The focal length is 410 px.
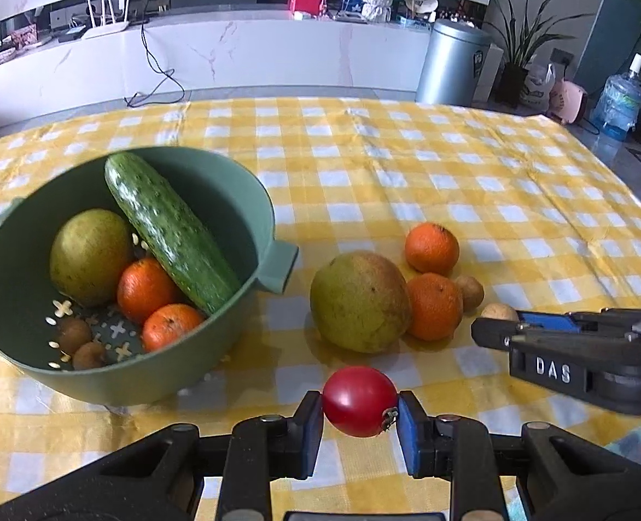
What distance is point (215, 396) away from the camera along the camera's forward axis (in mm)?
236

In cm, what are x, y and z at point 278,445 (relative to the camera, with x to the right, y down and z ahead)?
(-1.2, 5.0, 10.2)

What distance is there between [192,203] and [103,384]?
0.568 ft

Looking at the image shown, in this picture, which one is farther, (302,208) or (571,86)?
(571,86)

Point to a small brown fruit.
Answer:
(499,312)

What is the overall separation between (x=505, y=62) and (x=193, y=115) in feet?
6.228

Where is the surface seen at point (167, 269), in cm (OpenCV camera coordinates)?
(-9.6, 0.4, 24.4)

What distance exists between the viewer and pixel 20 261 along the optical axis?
0.231m

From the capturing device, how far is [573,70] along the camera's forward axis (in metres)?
1.997

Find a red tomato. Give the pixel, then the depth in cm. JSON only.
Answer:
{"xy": [359, 402], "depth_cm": 14.1}

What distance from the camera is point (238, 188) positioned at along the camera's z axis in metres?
0.277

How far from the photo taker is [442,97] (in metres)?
1.567

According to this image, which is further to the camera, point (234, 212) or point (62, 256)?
point (234, 212)

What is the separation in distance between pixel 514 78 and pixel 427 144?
5.712 ft

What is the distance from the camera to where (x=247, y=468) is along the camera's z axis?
0.255 ft

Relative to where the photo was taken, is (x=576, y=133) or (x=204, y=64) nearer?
(x=204, y=64)

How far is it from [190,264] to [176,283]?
0.018 metres

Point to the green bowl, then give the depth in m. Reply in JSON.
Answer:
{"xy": [252, 202], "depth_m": 0.268}

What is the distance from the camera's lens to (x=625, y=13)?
165.2 centimetres

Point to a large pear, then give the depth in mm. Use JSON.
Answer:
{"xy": [359, 301], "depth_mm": 233}

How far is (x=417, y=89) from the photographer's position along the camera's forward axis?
5.494 ft
